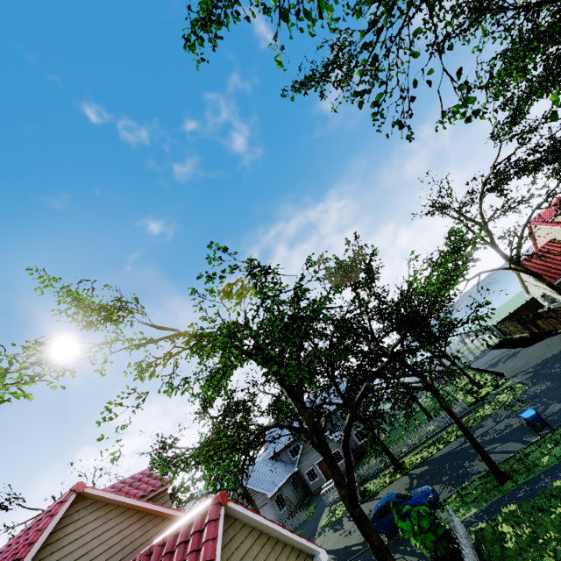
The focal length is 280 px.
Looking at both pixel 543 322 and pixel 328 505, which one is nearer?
pixel 328 505

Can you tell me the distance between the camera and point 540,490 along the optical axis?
10961mm

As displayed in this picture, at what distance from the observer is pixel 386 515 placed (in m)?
16.1

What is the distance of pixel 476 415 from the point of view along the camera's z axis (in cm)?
2208

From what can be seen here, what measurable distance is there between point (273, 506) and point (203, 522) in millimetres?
29205

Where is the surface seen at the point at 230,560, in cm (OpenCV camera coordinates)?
(-128, 709, 711)

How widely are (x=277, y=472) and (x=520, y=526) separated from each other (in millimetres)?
31412

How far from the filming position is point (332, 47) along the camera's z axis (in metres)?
24.5

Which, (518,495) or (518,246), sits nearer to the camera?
(518,495)

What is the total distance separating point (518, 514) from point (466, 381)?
2693cm

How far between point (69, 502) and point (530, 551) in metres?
14.9

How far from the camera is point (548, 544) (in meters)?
8.66

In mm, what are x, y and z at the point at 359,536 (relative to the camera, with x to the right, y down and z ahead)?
(5024, 16183, 17766)

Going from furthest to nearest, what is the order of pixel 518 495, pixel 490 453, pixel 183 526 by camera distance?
pixel 490 453, pixel 518 495, pixel 183 526

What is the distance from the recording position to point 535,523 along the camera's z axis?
9703 mm

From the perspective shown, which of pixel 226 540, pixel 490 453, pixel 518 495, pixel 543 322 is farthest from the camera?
pixel 543 322

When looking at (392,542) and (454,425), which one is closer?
(392,542)

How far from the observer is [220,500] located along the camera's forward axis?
7660 millimetres

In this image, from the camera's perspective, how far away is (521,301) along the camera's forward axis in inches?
2589

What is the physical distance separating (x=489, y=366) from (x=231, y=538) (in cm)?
3653

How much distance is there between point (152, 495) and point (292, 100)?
29.6 m

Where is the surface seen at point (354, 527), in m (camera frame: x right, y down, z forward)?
(5.11, 17.03, 19.36)

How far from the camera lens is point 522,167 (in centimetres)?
2427
